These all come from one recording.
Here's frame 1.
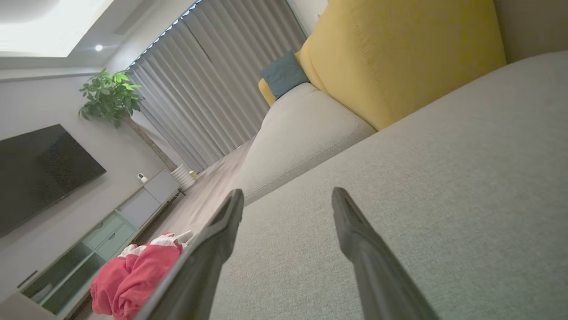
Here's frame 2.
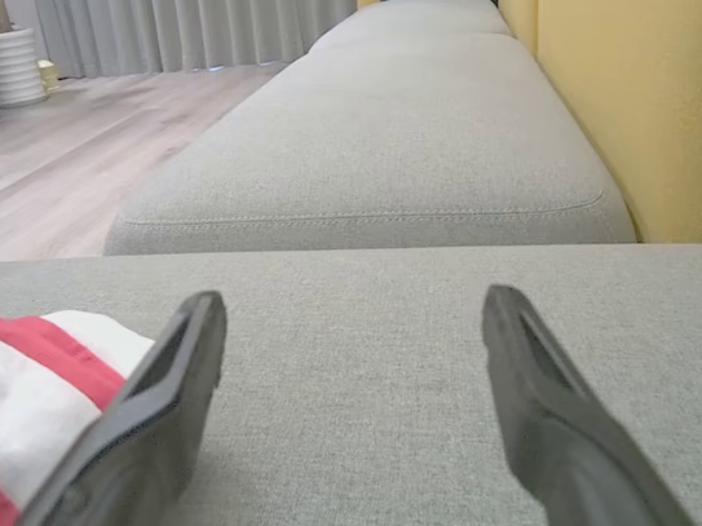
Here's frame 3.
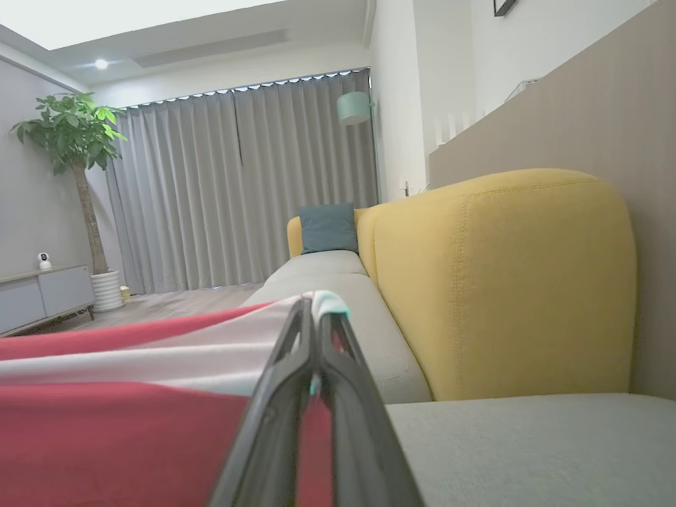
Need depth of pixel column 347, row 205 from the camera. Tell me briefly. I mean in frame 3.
Depth: 9.9 ft.
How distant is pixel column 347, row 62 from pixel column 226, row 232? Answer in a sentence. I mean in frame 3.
It comes to 7.3 ft.
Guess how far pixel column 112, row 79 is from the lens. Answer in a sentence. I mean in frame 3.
It's about 12.5 ft away.
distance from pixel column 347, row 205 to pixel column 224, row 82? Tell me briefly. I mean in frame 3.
Just about 7.0 ft.
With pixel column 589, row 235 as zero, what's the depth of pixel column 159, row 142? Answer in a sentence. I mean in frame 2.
That's about 5.7 ft.
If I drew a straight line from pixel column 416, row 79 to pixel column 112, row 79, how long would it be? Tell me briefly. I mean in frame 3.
approx 12.0 ft
